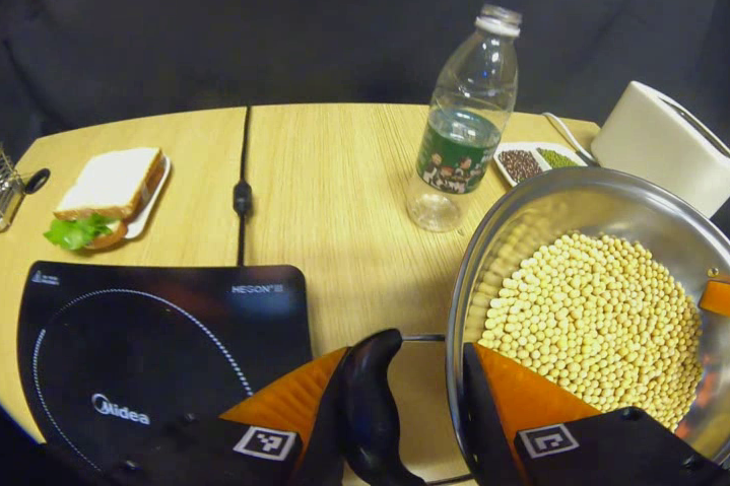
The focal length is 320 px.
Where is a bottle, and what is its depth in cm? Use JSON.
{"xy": [472, 101], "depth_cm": 21.9}
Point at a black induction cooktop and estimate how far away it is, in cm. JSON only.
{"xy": [152, 345], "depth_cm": 14.3}
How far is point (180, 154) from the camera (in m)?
0.344
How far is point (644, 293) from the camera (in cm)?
19.6
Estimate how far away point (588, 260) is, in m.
0.215
